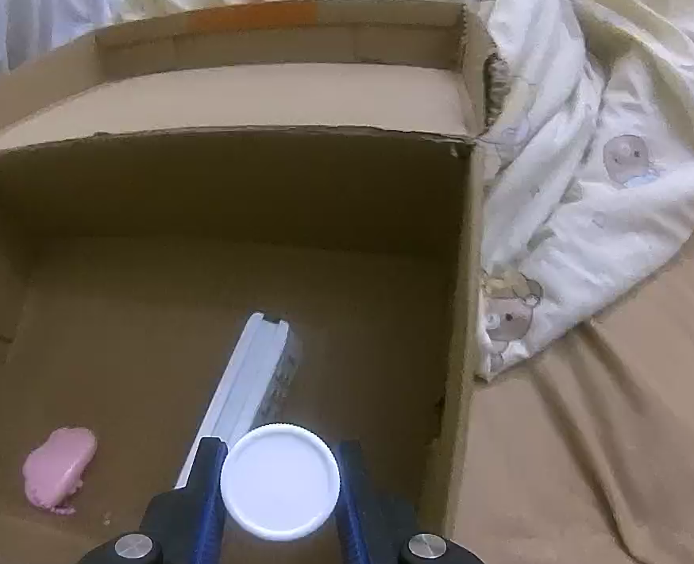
The white-capped bottle at column 279, row 482 or the tan bedsheet at column 683, row 417: which one is nearer the camera?
a. the white-capped bottle
b. the tan bedsheet
Answer: a
The box at column 206, row 147 or the spot at pixel column 211, row 549: which one is nearer the camera?
a. the box at column 206, row 147
b. the spot at pixel column 211, row 549
Answer: b
The spot at pixel column 634, row 214 or the spot at pixel column 276, row 179: which one is nearer the camera?
a. the spot at pixel column 276, row 179
b. the spot at pixel column 634, row 214
Answer: a
Please determine how far apart the tan bedsheet at column 683, row 417 and the box at column 206, row 147 are.
a. 15.4 cm
b. 28.0 cm
Answer: b
